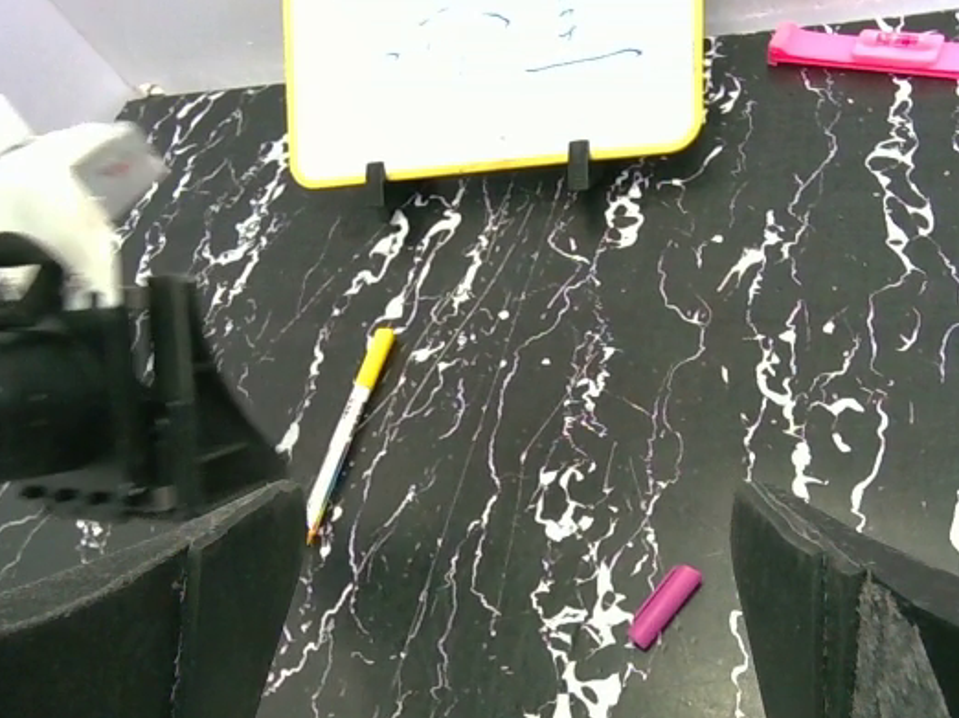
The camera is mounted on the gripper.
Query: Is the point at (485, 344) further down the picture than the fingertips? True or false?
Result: False.
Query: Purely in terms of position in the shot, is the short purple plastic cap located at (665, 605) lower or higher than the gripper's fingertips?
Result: The short purple plastic cap located at (665, 605) is lower in the shot.
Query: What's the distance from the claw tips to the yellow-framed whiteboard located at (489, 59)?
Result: Estimated at 16.1 in.
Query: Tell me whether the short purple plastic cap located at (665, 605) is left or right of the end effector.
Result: Should be right.
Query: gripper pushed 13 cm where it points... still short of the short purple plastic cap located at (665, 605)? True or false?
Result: false
